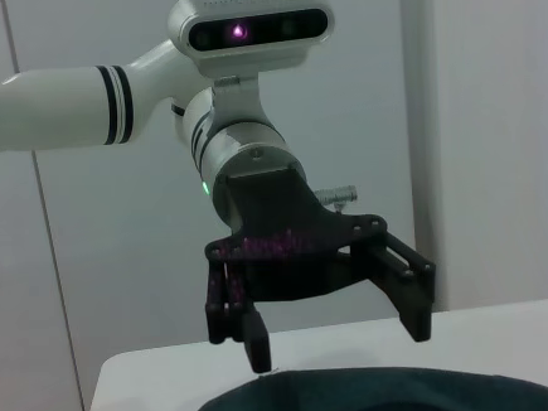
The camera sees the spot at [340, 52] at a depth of 116 cm.
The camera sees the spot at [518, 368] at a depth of 71 cm.
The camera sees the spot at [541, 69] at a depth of 87 cm.
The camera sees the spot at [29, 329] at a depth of 130 cm.
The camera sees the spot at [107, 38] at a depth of 113 cm.
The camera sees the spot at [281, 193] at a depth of 43 cm.
